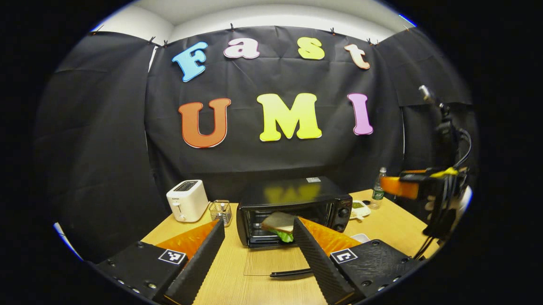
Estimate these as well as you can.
**Tell me how far into the scene the white toaster located at [187, 201] sits, measured from the camera.
A) 0.116m
B) 0.236m
C) 0.480m**
C)

**I need to know which of the point at [170, 187] and the sandwich located at [277, 223] is farther from the camera.
A) the point at [170, 187]
B) the sandwich located at [277, 223]**
A)

**Between the white toaster located at [187, 201] and the black electric oven located at [290, 201], what's the distance?
A) 0.389m
B) 0.187m**
A)

**Tell me the distance from the camera to the black electric oven located at [290, 201].
A) 0.176m
B) 0.373m**
B)

**the depth at the point at [217, 73]?
A) 0.228m
B) 0.405m
C) 0.716m**
C)

**The point at [345, 199] is how far from the camera?
A) 0.199m
B) 0.356m**
B)

**Does the point at [357, 115] or the point at [265, 270] sit farther from the camera?
A) the point at [357, 115]
B) the point at [265, 270]**
A)

